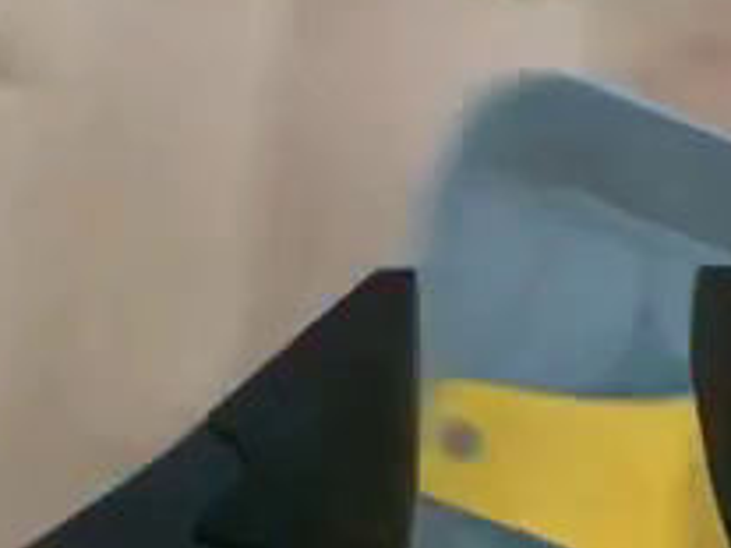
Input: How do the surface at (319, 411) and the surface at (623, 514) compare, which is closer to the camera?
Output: The surface at (319, 411).
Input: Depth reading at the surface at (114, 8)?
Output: 0.349 m.
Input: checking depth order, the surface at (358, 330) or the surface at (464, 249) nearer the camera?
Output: The surface at (358, 330).
